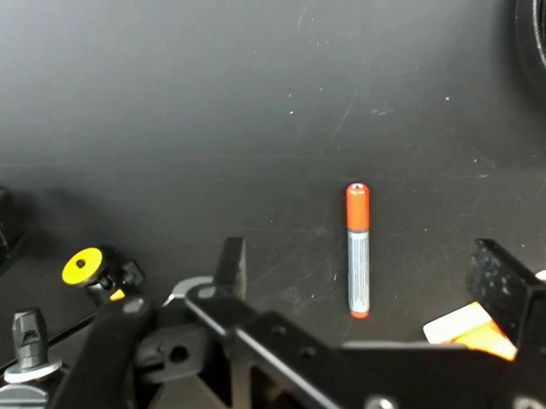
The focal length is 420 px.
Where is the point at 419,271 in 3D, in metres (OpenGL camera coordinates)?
(0.138, -0.063, -0.388)

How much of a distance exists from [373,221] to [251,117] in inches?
5.51

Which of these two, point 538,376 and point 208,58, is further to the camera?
point 208,58

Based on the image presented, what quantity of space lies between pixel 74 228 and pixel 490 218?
0.366 metres

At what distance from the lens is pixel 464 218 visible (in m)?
0.366

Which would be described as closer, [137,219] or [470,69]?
[470,69]

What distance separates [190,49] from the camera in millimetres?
309

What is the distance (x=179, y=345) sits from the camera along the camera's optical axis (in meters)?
0.113

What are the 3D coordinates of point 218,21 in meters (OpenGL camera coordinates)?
(-0.039, 0.131, -0.302)

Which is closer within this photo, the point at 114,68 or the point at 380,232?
the point at 114,68

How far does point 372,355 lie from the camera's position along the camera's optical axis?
3.60 inches

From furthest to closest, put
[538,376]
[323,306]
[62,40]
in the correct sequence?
[323,306] → [62,40] → [538,376]

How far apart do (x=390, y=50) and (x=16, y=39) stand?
27.3 centimetres

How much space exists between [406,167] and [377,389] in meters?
0.296

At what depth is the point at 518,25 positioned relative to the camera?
0.973 feet

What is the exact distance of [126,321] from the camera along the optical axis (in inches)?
4.02

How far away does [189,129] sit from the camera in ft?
1.090

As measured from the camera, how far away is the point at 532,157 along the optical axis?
0.344m

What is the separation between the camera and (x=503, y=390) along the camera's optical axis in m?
0.072

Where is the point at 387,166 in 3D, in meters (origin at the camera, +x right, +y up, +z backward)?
(0.095, 0.032, -0.345)

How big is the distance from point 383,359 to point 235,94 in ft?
0.868

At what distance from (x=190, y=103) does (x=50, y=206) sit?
0.153 m

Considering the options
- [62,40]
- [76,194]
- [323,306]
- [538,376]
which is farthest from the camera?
[323,306]
